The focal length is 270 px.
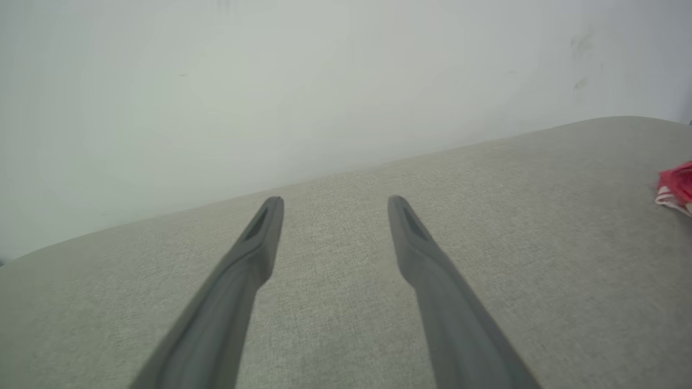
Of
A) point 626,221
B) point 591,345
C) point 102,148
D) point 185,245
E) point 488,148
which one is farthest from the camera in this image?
point 102,148

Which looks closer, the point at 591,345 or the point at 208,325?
the point at 208,325

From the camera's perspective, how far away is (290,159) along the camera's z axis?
56.0 centimetres

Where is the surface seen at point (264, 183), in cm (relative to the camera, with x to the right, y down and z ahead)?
(-17.8, -0.2, 57.3)

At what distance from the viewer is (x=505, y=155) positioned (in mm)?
364

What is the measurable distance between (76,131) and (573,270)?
2.403 feet

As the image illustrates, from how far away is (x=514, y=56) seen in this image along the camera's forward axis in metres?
0.550

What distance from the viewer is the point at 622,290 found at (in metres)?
0.170

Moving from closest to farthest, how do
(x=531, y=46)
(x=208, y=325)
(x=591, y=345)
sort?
(x=208, y=325), (x=591, y=345), (x=531, y=46)

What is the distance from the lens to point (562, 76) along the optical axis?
1.948ft

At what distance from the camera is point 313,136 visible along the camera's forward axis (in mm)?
546

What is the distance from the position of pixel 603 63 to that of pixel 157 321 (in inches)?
37.14

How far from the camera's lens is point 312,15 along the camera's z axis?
0.450 m

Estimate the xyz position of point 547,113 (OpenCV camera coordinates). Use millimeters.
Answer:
(492, -173, 631)

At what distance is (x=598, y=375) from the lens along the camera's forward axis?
0.133 m

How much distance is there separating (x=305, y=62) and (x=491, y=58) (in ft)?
1.255

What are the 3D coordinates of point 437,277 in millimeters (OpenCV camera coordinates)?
(24, 25, 69)

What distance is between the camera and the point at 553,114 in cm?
63.7

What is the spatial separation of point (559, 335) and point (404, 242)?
0.150 metres

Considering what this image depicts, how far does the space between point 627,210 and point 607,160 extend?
119 millimetres

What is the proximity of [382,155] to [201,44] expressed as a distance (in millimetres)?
402

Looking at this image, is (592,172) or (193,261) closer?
(193,261)

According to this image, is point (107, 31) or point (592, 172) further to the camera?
point (107, 31)
